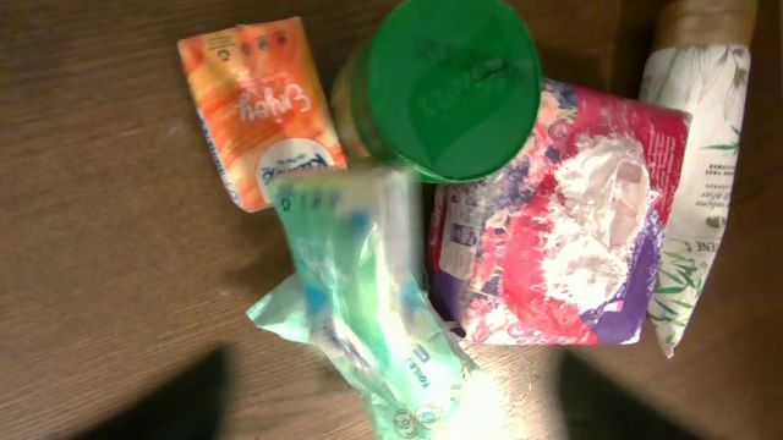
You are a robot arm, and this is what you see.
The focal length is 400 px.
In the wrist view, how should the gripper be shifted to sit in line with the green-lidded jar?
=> Right 0.6 inches, up 2.1 inches.
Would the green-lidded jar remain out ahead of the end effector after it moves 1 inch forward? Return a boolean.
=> True
